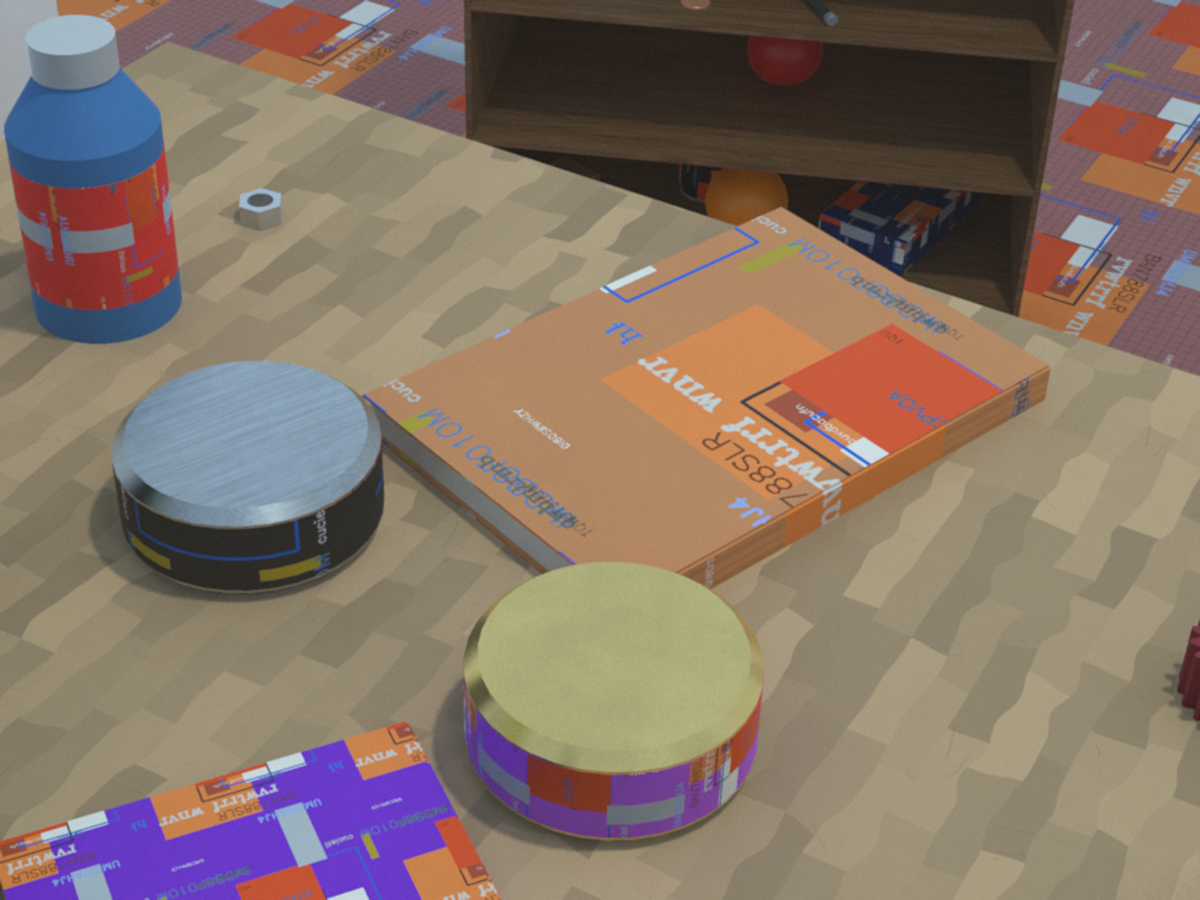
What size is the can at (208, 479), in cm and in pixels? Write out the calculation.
True size ≈ 8.2 cm
Opposite edges: (115, 484), (382, 470)
Apparent size = √((382 - 115)² + (484 - 470)²) = 267 px
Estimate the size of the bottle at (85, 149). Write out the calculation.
True size ≈ 11.7 cm
Opposite edges: (68, 15), (110, 342)
Apparent size = √((110 - 68)² + (342 - 15)²) = 330 px
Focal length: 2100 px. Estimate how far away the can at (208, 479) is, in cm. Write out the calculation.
Distance = focal length · true size / apparent size = 2100 · 8.2 / 267 = 64.5 cm
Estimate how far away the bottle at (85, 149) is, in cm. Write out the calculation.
Distance = focal length · true size / apparent size = 2100 · 11.7 / 330 = 74.5 cm
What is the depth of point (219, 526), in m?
0.64
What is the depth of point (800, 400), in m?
0.72
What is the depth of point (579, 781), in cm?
56.3
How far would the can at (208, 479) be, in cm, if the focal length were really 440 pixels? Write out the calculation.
Distance = focal length · true size / apparent size = 440 · 8.2 / 267 = 13.5 cm
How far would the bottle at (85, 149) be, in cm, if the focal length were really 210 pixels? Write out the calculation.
Distance = focal length · true size / apparent size = 210 · 11.7 / 330 = 7.4 cm
